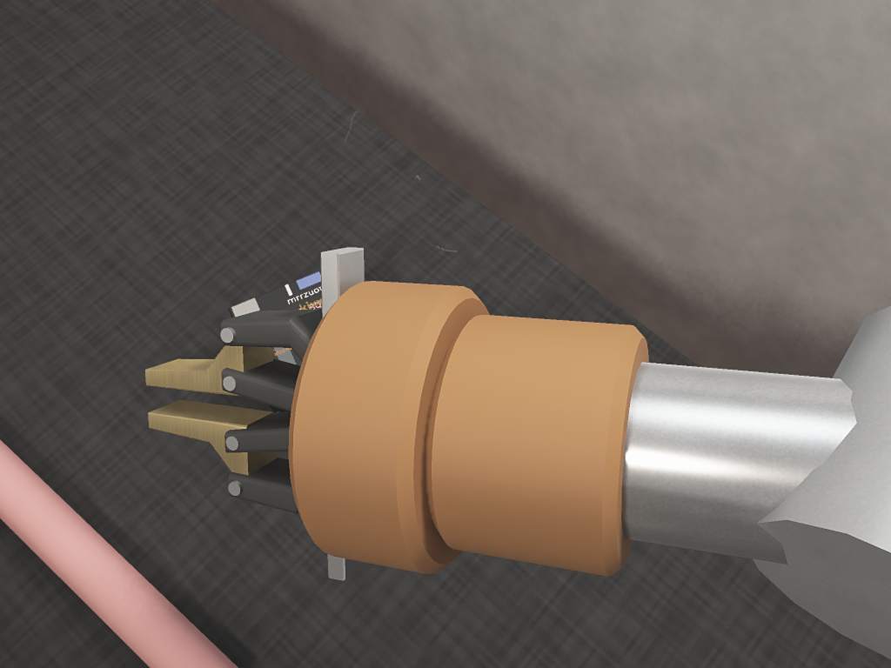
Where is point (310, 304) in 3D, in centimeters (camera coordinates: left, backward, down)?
(6.9, -41.0, -1.5)

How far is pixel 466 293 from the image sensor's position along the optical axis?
0.230 meters

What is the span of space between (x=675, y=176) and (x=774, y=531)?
60.1 centimetres

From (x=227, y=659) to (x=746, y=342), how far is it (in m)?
0.649

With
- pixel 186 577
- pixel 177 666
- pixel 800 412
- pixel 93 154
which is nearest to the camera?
pixel 800 412

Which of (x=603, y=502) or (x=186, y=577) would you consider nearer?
(x=603, y=502)

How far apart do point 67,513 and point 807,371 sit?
0.689 metres

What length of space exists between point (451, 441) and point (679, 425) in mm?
55

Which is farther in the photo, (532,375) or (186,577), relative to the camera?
(186,577)

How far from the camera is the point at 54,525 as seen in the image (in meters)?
0.376

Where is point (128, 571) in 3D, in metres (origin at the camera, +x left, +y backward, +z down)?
(0.148, -0.373, 0.110)

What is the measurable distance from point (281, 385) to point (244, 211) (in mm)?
268

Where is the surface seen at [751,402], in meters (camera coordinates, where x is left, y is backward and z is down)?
(-0.073, -0.192, 0.016)

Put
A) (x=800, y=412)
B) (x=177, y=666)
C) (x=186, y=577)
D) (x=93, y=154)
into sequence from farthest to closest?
1. (x=93, y=154)
2. (x=186, y=577)
3. (x=177, y=666)
4. (x=800, y=412)

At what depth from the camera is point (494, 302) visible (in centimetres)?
45.6

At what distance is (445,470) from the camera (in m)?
0.200

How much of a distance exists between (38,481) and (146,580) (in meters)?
0.075

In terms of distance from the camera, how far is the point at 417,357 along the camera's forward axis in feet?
0.659

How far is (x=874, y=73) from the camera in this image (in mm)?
529

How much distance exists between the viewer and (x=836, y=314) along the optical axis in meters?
0.716

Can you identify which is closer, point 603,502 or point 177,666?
point 603,502

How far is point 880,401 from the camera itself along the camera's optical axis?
0.181m

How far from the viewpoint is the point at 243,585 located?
0.390 m
